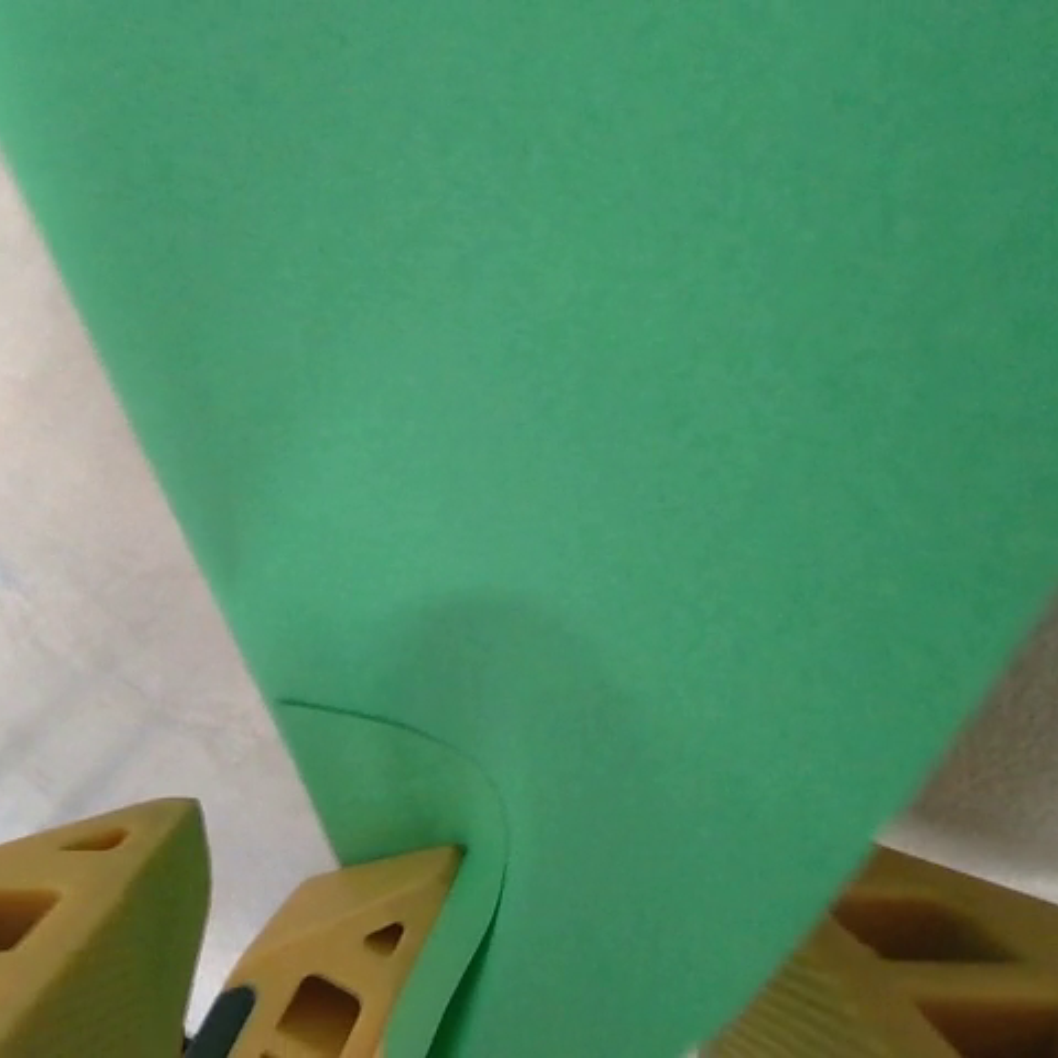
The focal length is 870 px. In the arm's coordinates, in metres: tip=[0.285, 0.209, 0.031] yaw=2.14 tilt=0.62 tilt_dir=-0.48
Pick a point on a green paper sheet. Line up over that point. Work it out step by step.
Green paper sheet: at (633, 386)
Spot straight below the gripper: (441, 836)
Gap right in the image ≈ 0.005 m
Gap up in the image ≈ 0.048 m
Image right, in the arm's axes = (cos(yaw), sin(yaw)) = (cos(2.14), sin(2.14)) = (-0.539, 0.842)
Image up, in the arm's axes = (-sin(yaw), cos(yaw)) = (-0.842, -0.539)
Move = gap right * image right + gap up * image up = 0.005 * (-0.539, 0.842) + 0.048 * (-0.842, -0.539) = (-0.043, -0.022) m
New position = tip + move = (0.285, 0.209) + (-0.043, -0.022) = (0.242, 0.187) m
Distance to move = sqrt((-0.043)^2 + (-0.022)^2) = 0.048 m
Lined up before moving (within 0.02 m)? 0.048 >= 0.02, so no
